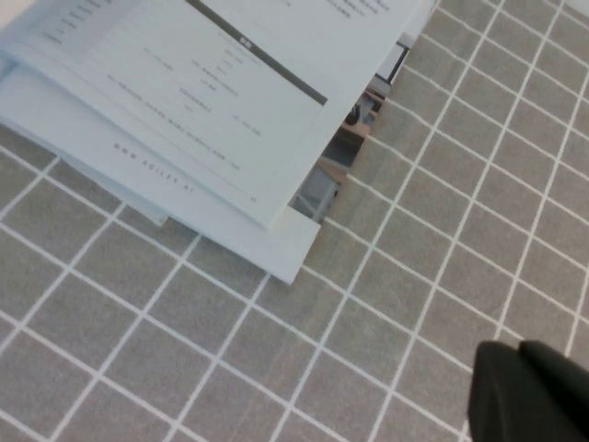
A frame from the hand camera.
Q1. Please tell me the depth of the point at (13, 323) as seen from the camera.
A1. I'd estimate 29.8 cm.

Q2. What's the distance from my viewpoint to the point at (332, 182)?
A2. It's about 37.6 cm away.

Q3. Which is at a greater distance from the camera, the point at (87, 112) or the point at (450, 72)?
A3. The point at (450, 72) is farther.

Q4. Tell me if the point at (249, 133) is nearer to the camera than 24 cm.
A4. No.

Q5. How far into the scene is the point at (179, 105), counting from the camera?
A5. Maybe 35.8 cm.

